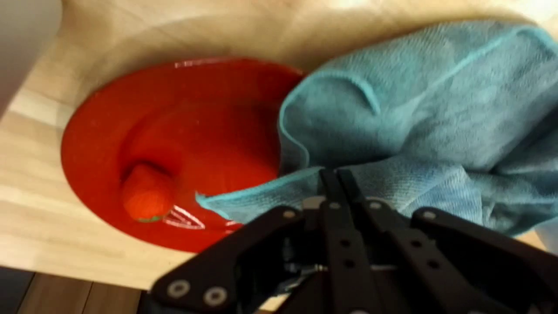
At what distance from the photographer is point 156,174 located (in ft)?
0.854

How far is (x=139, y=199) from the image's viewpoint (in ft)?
0.820

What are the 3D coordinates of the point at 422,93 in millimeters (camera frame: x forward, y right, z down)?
(207, 92, -42)

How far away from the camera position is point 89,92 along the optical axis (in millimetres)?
219

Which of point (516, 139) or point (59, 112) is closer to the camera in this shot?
point (59, 112)

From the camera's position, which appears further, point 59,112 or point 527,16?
point 59,112

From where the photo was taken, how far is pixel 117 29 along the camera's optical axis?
0.187 metres

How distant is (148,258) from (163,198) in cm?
21.9

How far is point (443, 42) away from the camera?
0.187m

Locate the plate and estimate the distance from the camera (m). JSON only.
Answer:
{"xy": [93, 143], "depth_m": 0.225}

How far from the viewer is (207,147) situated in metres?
0.261

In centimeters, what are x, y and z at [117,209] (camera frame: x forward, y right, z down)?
(28.9, -14.6, 4.6)

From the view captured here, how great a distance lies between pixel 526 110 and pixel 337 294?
0.844ft

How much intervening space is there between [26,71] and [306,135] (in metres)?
0.159

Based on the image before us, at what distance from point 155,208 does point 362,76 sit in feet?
0.604

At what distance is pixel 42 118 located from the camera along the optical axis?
232 millimetres

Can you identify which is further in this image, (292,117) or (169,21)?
(292,117)

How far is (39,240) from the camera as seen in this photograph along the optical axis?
0.368 m
